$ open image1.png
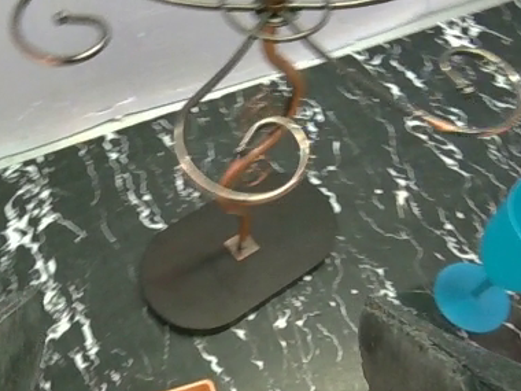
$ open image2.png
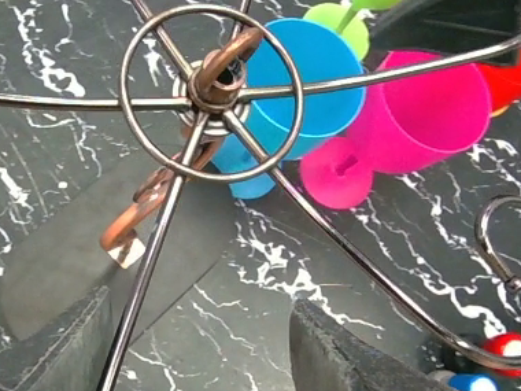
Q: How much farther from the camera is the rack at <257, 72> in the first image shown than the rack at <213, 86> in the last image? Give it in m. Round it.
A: 0.54 meters.
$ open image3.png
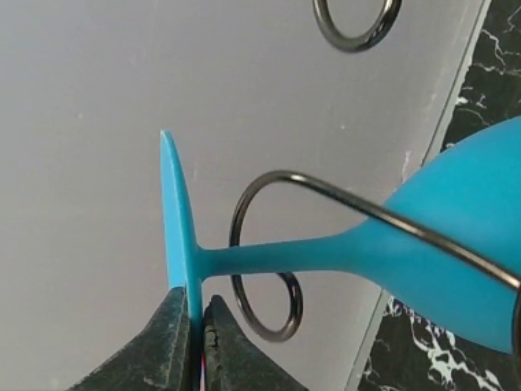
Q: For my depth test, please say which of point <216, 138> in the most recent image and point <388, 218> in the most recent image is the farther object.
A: Point <216, 138> in the most recent image.
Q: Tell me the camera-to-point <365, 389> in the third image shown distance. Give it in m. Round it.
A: 0.63 meters.
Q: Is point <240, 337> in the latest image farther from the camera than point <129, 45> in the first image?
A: No.
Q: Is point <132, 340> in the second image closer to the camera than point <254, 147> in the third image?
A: Yes.
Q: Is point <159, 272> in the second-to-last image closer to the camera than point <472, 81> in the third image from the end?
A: Yes.
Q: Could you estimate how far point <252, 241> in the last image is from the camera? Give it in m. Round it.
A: 0.54 meters.
